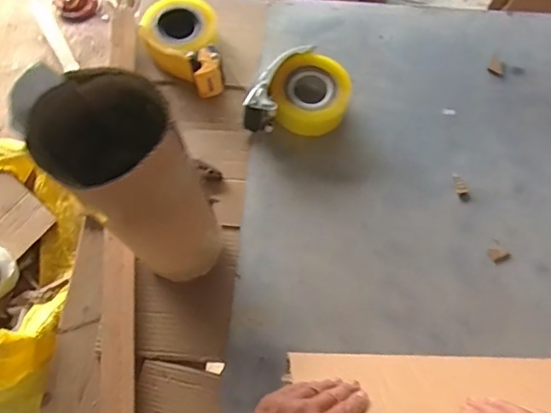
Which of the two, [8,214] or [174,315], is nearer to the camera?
[174,315]

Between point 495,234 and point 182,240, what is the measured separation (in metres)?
0.469

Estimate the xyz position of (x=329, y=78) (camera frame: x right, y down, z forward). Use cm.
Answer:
(8.6, -20.2, 79.5)

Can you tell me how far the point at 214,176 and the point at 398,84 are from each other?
13.67 inches

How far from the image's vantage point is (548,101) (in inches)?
32.79

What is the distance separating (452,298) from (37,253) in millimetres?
628

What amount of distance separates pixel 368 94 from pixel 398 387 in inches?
18.95

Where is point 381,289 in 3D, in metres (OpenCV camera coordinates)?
(0.152, 0.119, 0.703)

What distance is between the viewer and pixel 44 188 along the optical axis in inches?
31.36

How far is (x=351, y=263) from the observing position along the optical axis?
72.1 cm

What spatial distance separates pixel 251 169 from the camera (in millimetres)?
776

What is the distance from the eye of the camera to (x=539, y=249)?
733 mm

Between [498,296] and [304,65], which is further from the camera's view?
[304,65]

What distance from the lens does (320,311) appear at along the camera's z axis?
695 mm

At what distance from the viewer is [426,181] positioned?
0.767 m

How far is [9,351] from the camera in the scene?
675 millimetres

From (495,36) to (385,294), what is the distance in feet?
1.664

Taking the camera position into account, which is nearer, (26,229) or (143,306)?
(143,306)

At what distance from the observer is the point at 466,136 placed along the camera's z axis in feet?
2.631

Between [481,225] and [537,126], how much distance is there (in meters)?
0.211

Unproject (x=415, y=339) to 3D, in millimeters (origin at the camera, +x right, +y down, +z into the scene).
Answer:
(193, 182, 673)
